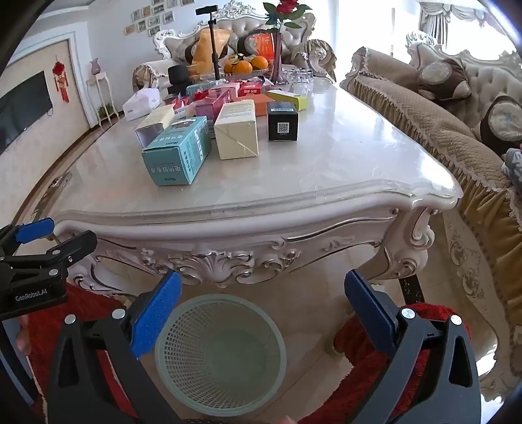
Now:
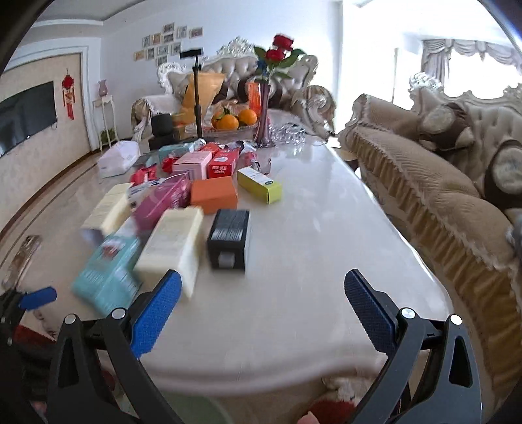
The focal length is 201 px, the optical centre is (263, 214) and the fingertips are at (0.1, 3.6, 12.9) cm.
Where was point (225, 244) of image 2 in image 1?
[283, 114]
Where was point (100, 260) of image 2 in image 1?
[175, 129]
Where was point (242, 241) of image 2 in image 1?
[295, 112]
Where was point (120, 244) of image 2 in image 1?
[191, 120]
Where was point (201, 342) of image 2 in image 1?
[276, 179]
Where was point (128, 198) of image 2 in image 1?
[174, 112]
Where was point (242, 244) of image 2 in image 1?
[295, 113]
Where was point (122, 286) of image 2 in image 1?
[197, 147]
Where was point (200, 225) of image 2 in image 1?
[254, 112]
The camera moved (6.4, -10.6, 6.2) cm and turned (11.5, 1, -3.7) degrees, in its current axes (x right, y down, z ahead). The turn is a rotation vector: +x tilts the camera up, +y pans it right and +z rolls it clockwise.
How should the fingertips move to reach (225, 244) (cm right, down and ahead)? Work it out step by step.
Match in image 1: (283, 114)
Lens distortion: too large to triangulate
Depth by eye ≈ 18.8 cm
Right of the camera = (x − centre x) × depth ÷ focal length = (225 − 263) × 18.8 ÷ 201 = -3.6 cm
Down from the camera = (y − centre y) × depth ÷ focal length = (244 − 214) × 18.8 ÷ 201 = 2.8 cm
Offset = (right, down, depth) − fingertips = (-3.6, 2.8, 18.8) − (0.1, 3.6, 12.9) = (-3.7, -0.8, 5.9) cm
Would the fingertips close on that exact spot? no
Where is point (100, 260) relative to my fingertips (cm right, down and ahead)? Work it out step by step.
Match in image 1: (175, 129)
Lens distortion: too large to triangulate
Depth by eye ≈ 14.6 cm
Right of the camera ≈ -16.2 cm
Down from the camera ≈ 4.5 cm
Offset = (right, down, depth) − fingertips = (-16.2, 4.5, 14.6) − (0.1, 3.6, 12.9) = (-16.3, 0.9, 1.7) cm
Would the fingertips close on that exact spot? no
